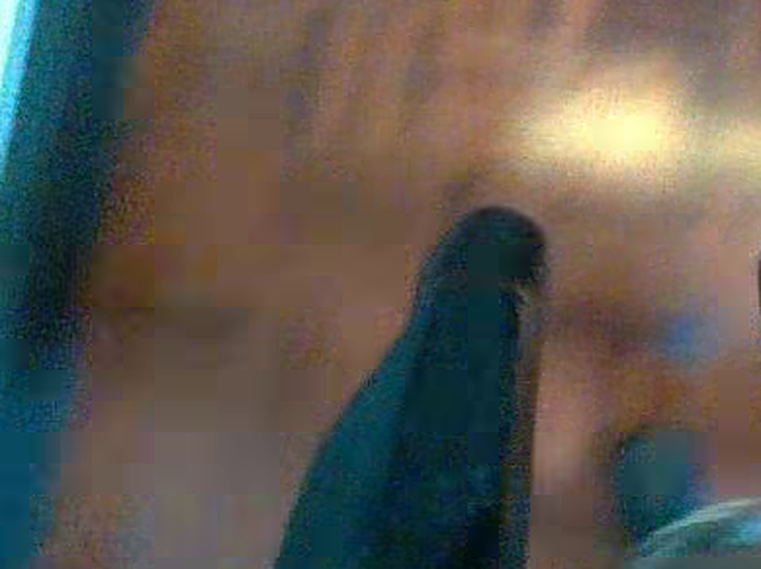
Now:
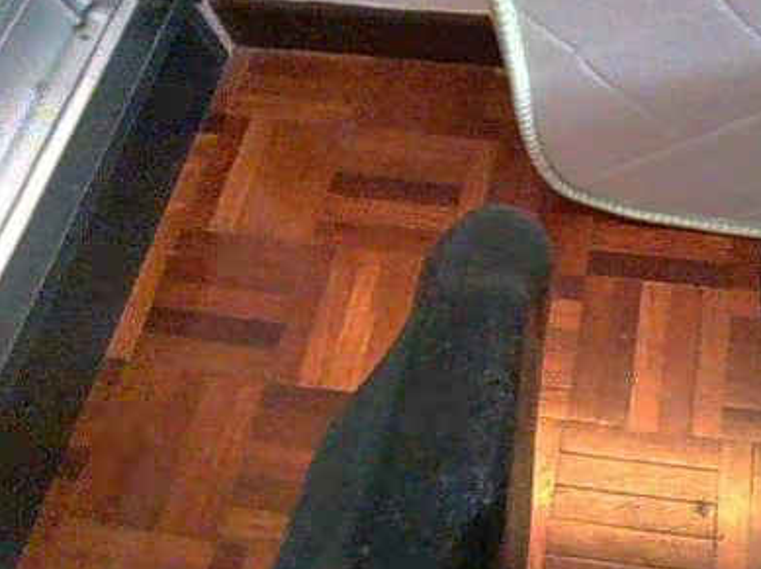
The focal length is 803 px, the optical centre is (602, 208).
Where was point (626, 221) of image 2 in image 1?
out of view
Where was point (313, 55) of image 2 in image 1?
out of view
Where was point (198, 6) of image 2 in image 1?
out of view
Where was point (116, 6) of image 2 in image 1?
out of view
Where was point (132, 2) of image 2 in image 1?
out of view
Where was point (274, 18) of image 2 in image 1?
out of view
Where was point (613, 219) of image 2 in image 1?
out of view
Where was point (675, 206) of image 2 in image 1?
out of view
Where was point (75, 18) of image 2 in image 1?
out of view
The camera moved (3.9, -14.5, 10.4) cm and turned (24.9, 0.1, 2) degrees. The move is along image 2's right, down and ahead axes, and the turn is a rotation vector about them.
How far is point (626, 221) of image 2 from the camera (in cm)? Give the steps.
Same point in image 1: out of view, so can't triangulate
Estimated depth ≈ 70.0 cm
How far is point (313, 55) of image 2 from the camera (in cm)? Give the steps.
Same point in image 1: out of view, so can't triangulate
Estimated depth ≈ 79.5 cm
